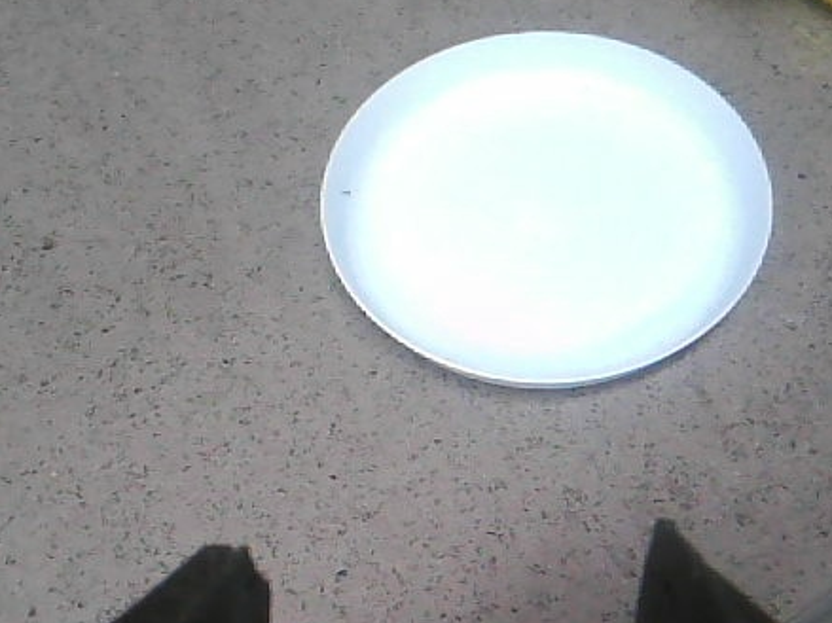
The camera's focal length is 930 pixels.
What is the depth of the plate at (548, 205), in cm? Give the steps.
Actual span ≈ 18.3 cm
Edges: (319, 210), (772, 210)
Apparent span = 772 - 319 = 453 px
Distance from the camera = focal length × actual span / apparent span = 930 × 18.3 / 453 = 37.6 cm
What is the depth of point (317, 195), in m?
0.410
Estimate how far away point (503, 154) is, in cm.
41.0
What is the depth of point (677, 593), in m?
0.108
